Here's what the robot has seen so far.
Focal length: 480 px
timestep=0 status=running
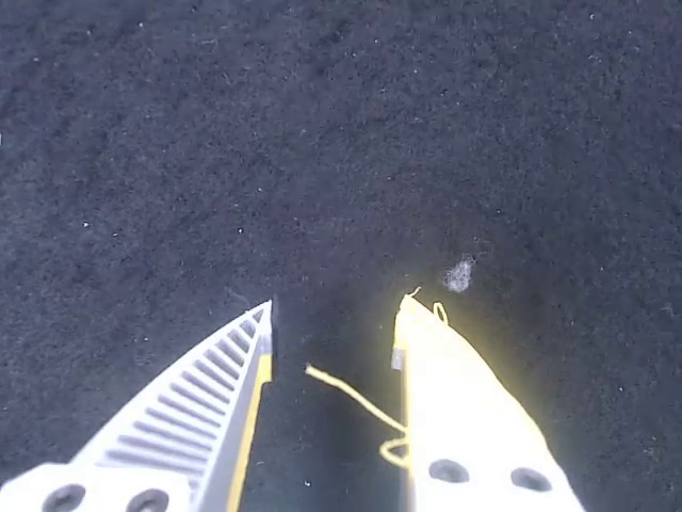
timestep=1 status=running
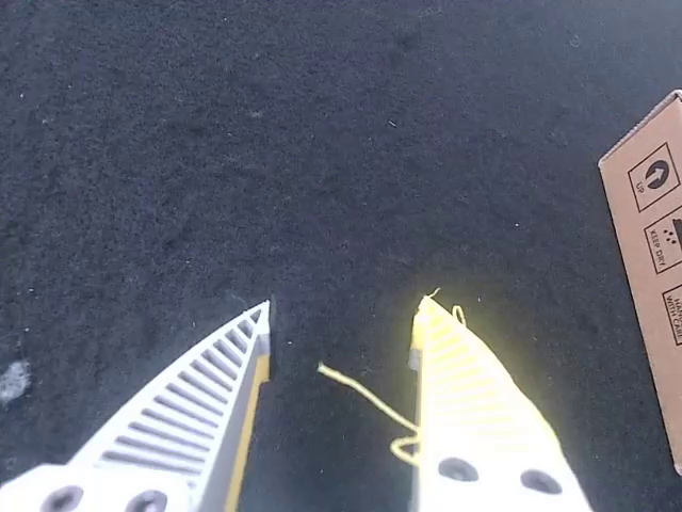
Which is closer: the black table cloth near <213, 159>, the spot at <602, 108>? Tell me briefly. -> The black table cloth near <213, 159> is nearer the lens.
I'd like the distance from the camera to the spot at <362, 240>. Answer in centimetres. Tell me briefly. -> The camera is 20.4cm from the spot at <362, 240>.
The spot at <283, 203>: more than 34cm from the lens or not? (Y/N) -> N
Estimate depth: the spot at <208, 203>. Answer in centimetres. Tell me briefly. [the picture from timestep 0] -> Roughly 15.3cm.
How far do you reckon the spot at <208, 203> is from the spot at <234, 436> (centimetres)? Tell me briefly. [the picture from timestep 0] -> 8.0cm
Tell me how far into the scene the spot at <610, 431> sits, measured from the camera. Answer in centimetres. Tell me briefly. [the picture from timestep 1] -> Somewhere near 18.7cm.
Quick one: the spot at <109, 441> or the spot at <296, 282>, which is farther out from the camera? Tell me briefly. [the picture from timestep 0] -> The spot at <296, 282>, it's more distant.
